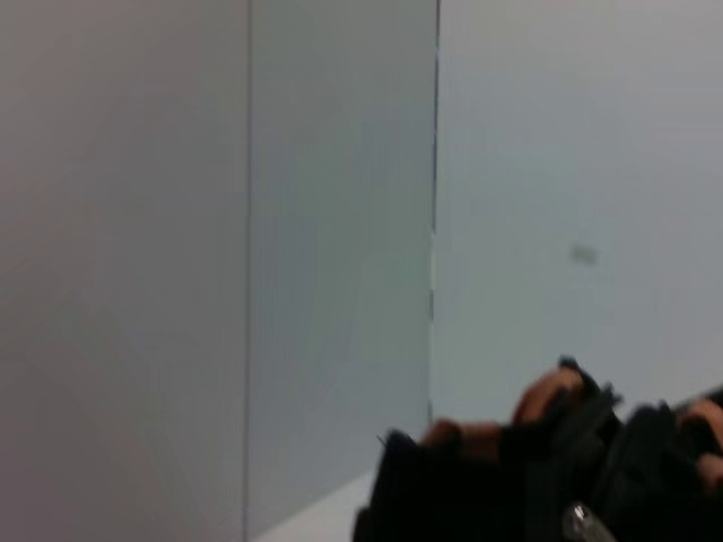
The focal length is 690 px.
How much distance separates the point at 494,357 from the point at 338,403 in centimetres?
28.1

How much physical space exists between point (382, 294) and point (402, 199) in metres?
0.134

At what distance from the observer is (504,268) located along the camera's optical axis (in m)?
0.948

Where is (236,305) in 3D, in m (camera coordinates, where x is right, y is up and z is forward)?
(-0.106, -0.028, 0.621)

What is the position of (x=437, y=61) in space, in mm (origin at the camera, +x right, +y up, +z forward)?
(118, 302, 980)

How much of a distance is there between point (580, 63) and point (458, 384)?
46.2 centimetres

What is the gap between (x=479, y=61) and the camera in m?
0.953

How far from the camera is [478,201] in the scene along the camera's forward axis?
96.2 cm

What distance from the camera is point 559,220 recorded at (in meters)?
0.909

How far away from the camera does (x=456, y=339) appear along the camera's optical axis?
985 mm

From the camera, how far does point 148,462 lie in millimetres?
538

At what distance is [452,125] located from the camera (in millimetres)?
974

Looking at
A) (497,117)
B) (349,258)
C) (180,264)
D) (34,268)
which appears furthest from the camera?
(497,117)

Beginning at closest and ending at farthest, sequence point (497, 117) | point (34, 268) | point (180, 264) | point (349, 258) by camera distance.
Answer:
point (34, 268) → point (180, 264) → point (349, 258) → point (497, 117)

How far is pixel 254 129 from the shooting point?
2.084 ft

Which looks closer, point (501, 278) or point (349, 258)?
point (349, 258)

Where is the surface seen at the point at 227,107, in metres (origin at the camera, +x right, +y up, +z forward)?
(-0.110, 0.145, 0.602)

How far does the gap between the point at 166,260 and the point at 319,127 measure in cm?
25.9

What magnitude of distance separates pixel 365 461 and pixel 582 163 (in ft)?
1.535

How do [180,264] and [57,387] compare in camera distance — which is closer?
[57,387]

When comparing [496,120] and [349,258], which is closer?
[349,258]

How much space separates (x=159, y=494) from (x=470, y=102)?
66.3cm

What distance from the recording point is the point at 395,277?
2.947ft
